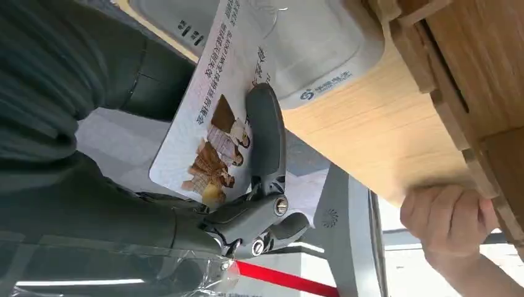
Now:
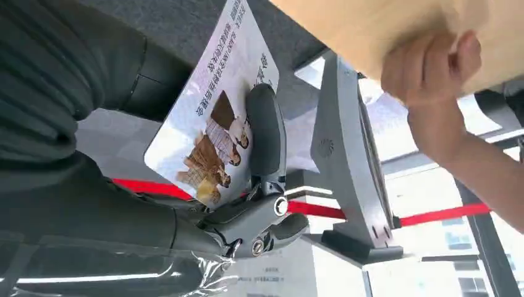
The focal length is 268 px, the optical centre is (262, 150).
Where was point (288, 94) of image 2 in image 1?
[300, 152]
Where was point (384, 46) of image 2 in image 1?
[409, 181]
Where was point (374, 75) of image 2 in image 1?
[395, 201]
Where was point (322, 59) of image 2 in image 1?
hidden
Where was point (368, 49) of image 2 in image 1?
[393, 180]
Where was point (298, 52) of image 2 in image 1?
hidden
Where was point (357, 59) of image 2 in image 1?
[377, 185]
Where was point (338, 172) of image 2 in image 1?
[339, 247]
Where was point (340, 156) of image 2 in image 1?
[344, 230]
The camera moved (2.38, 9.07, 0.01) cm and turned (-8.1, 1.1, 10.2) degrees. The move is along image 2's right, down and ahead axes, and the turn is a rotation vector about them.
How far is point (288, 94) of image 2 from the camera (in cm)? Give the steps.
Same point in image 1: (300, 152)
Lens distortion: small
Corrected for the turn = (300, 152) rotated by (8.1, -1.1, -10.2) degrees = (292, 108)
Disparity in y = 108 - 94 = 14 px
Pixels from centre = 108 - 150 = -42 px
Depth = (focal length * move down - pixels from centre * move ahead) / disparity = (268 * 9.07 - (-42) * 0.01) / 14 = (2430.76 - (-0.42)) / 14 = 2431.18 / 14 = 173.7 cm
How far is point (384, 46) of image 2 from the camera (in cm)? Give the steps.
Same point in image 1: (409, 181)
Lens distortion: small
Corrected for the turn = (409, 181) rotated by (8.1, -1.1, -10.2) degrees = (402, 117)
Disparity in y = 117 - 46 = 71 px
Pixels from centre = 117 - 150 = -33 px
Depth = (focal length * move down - pixels from centre * move ahead) / disparity = (268 * 9.07 - (-33) * 0.01) / 71 = (2430.76 - (-0.33)) / 71 = 2431.09 / 71 = 34.2 cm
